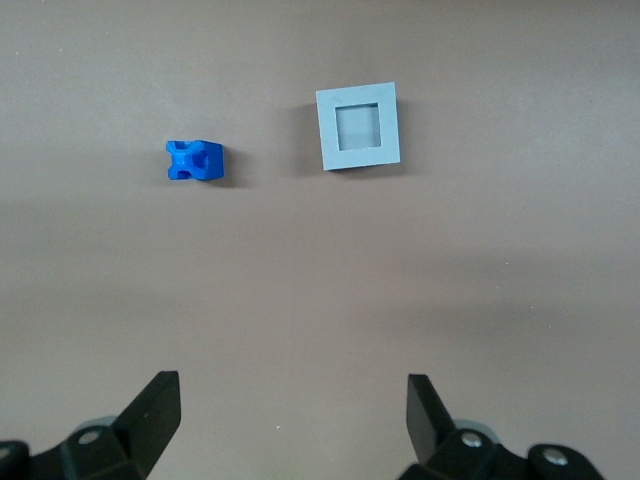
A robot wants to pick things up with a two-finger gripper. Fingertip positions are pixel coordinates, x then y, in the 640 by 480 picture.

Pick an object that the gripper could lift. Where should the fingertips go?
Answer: [[183, 130], [203, 191]]

